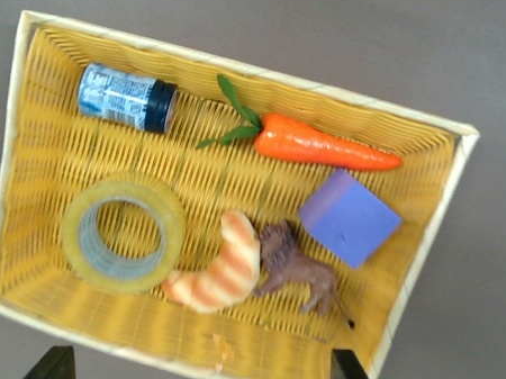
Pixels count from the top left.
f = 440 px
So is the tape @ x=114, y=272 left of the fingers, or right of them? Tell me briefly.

I'd say left.

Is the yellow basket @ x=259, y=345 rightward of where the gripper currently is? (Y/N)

Y

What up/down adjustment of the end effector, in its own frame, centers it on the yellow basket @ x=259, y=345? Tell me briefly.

Move 4.9 in down.

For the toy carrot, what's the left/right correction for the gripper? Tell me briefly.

It's 2.2 in right.

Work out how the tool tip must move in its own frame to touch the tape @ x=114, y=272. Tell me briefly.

It's 4.1 in left, 1.6 in down and 10.1 in forward.

